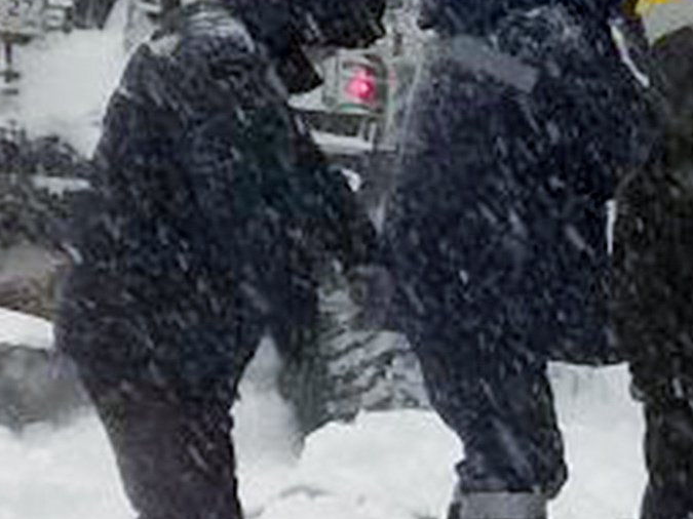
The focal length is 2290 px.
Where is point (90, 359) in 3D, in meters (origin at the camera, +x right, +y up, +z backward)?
(-0.49, -0.19, -4.43)

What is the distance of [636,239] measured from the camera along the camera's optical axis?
131 inches

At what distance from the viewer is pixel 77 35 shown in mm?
7949

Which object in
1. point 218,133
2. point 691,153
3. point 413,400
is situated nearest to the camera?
point 691,153

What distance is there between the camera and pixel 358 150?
7.79 metres

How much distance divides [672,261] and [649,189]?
0.12 meters

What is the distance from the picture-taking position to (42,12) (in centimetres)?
760

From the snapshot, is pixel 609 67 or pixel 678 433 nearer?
pixel 678 433

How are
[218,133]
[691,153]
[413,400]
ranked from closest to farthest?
[691,153] < [218,133] < [413,400]

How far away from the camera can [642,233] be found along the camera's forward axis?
10.9 ft

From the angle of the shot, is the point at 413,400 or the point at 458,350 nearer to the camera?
the point at 458,350

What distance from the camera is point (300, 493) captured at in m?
6.44

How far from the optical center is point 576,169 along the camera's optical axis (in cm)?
480

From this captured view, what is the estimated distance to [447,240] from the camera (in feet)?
15.9

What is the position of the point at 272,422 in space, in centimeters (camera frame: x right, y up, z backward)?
(-26, -58, -819)

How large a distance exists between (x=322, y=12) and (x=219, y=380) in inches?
30.3

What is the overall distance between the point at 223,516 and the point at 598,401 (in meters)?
4.41

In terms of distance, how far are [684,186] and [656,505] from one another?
468 mm

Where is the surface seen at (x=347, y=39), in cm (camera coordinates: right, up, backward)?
(0, 45, -465)

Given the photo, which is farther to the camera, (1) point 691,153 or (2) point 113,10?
(2) point 113,10

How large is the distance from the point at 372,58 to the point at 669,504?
4795 mm

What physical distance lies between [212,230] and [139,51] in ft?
1.46

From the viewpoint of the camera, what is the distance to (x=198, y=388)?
441 centimetres
